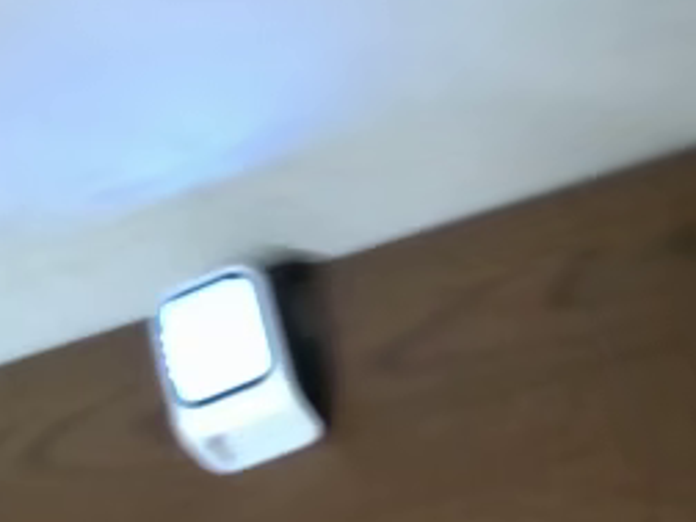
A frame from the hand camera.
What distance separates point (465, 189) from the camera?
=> I'd say 25.6in.
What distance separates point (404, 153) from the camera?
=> I'd say 24.2in.
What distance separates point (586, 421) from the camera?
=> I'd say 22.0in.
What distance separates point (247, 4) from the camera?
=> I'd say 20.2in.
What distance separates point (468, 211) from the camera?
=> I'd say 26.5in.
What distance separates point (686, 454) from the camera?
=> I'd say 20.6in.
